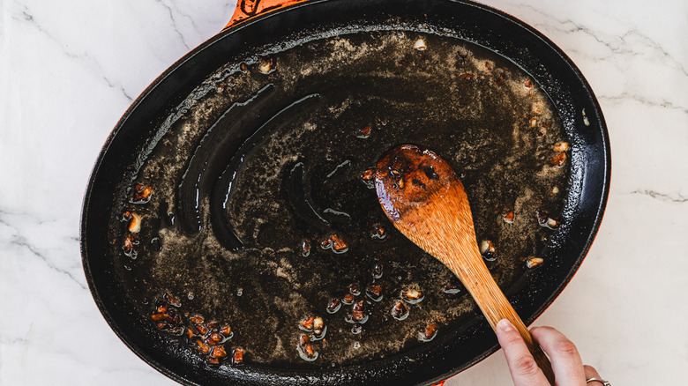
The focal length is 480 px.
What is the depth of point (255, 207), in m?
0.36
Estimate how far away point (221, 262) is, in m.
0.36
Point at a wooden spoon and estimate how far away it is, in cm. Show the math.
Pixel: (444, 227)
Edges: (391, 150), (553, 382)
Span in pixels = sqrt((553 - 391)^2 + (382 - 150)^2) = 283 px
Physical span ≈ 20.5 cm
Distance from the camera = focal length * physical span / span in pixels = 480 * 20.5 / 283 = 34.8 cm
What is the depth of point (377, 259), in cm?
36.2
